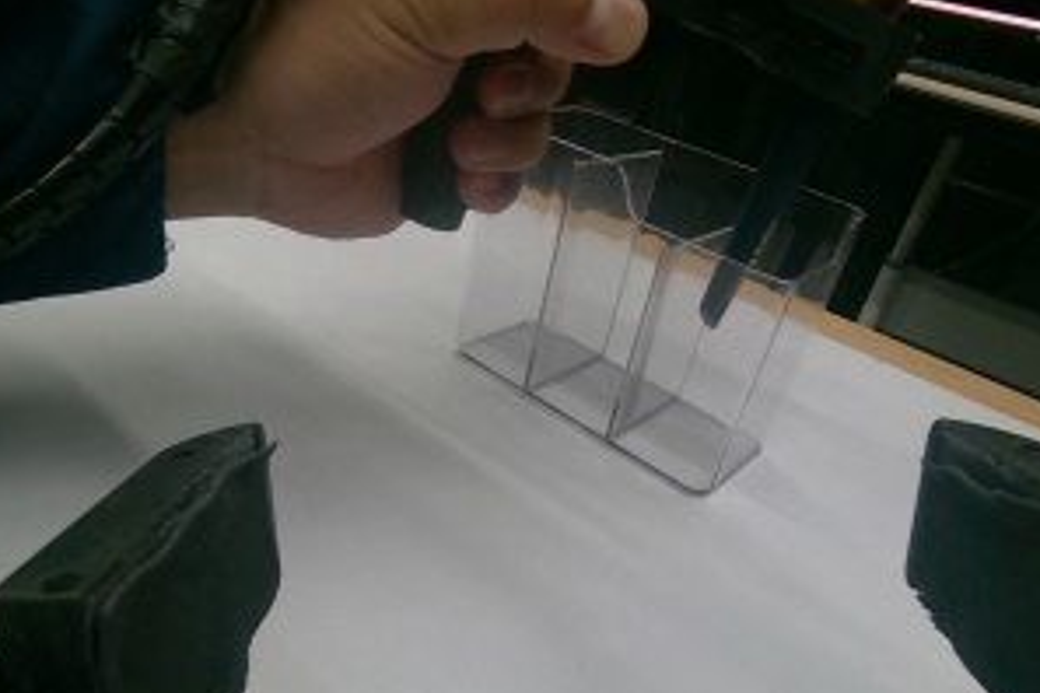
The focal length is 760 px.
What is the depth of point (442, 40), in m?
0.175
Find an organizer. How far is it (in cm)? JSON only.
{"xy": [597, 260], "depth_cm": 26.5}
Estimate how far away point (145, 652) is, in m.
0.063
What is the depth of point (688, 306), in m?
0.248
